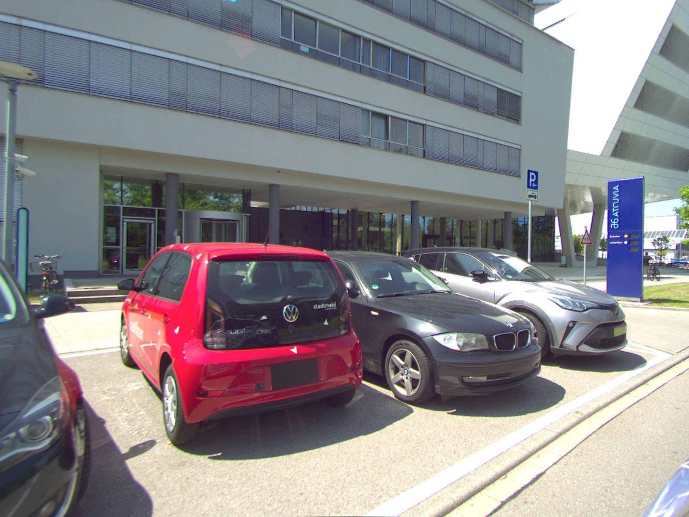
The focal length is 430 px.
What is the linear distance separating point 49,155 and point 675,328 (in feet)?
59.2

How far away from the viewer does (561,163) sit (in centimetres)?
2952

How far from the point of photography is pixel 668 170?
40520 millimetres

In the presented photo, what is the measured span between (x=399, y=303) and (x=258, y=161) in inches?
546

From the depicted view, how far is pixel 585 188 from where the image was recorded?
128ft

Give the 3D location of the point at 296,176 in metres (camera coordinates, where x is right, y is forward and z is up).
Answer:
(-2.14, 18.82, 3.48)

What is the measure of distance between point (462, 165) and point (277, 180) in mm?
11086

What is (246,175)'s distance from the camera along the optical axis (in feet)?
57.7

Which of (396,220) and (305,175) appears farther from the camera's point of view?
(396,220)

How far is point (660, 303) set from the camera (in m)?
12.7

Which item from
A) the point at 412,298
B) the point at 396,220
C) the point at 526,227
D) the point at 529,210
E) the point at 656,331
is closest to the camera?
the point at 412,298

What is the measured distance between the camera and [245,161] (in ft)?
55.2

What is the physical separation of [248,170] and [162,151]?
11.5ft

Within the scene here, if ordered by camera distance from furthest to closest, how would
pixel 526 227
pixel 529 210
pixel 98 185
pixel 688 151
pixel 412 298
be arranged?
pixel 526 227, pixel 688 151, pixel 529 210, pixel 98 185, pixel 412 298

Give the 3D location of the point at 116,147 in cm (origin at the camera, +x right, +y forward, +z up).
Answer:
(-778, 1469, 365)

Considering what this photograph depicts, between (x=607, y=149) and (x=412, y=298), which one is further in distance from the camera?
(x=607, y=149)

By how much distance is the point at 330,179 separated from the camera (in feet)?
65.1

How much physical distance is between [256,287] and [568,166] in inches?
1479

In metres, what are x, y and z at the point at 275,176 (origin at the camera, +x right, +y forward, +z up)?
(-2.94, 18.29, 3.36)

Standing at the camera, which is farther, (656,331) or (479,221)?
(479,221)

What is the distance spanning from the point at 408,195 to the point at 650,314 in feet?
44.0

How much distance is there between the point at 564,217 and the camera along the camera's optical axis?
43063 millimetres

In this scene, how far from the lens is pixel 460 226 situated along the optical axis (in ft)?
181
